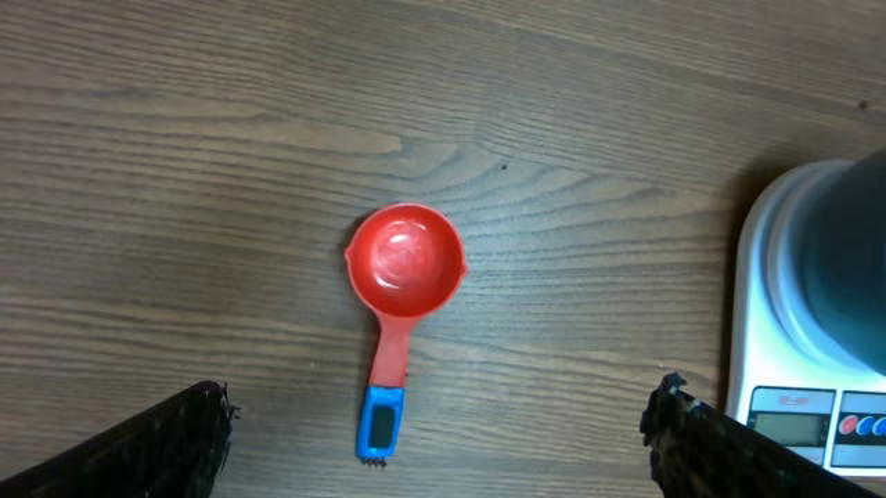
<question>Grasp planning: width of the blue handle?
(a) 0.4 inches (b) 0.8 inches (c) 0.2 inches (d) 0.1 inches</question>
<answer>b</answer>
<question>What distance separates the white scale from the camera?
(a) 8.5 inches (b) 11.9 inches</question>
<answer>b</answer>
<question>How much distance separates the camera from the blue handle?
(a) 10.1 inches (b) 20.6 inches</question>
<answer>a</answer>
